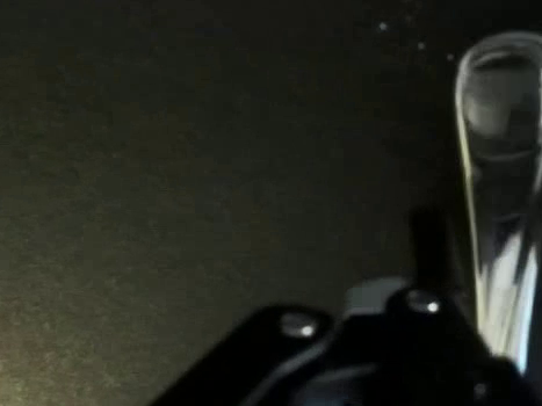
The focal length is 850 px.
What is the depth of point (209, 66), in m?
0.185
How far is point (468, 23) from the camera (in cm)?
17.3
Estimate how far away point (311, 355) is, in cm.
11.7
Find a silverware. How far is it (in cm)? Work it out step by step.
Position in the image: (517, 77)
Edge pixels: (476, 308), (524, 32)
Span in the image = sqrt((524 - 476)^2 + (308 - 32)^2) = 280 px
Physical span: about 5.8 cm
Distance = focal length * physical span / span in the image = 850 * 5.8 / 280 = 17.6 cm
